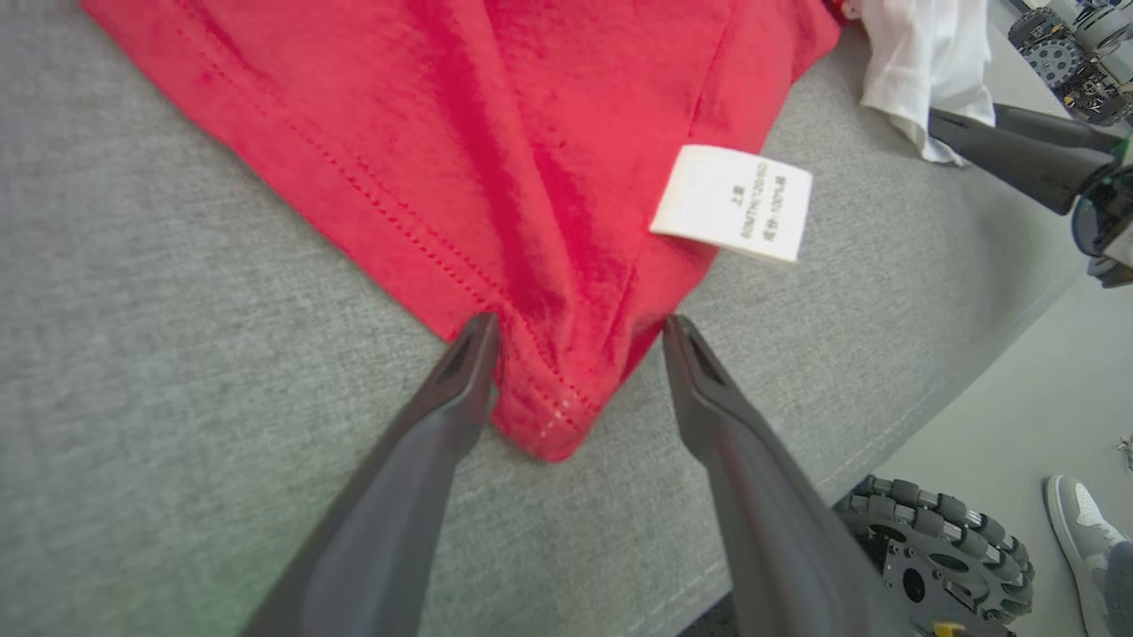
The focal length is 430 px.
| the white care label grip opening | 3.1 cm. |
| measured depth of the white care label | 9.5 cm. |
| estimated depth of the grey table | 7.0 cm. |
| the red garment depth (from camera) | 9.7 cm. |
